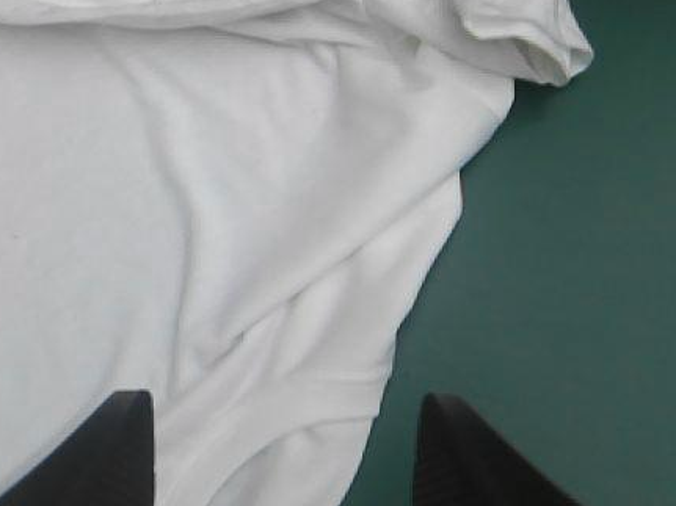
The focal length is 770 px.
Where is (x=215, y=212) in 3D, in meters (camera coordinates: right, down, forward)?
(-0.062, -0.021, 0.392)

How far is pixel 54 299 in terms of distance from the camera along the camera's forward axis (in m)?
0.387

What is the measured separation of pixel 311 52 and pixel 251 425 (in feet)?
0.644

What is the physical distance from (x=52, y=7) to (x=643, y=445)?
365 mm

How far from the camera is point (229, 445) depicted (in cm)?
36.3

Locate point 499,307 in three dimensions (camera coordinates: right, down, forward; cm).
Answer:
(7.7, 2.6, 37.8)

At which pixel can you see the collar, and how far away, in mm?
(248, 486), 361 mm

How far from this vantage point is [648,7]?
1.346ft

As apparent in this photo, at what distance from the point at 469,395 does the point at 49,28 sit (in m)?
0.299

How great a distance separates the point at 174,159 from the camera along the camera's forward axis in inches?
15.77

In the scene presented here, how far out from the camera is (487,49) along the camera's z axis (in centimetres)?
37.8

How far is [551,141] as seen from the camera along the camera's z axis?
15.58 inches

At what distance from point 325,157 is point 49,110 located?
0.154 meters

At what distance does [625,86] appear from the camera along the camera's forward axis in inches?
15.76

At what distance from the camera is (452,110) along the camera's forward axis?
1.250 ft
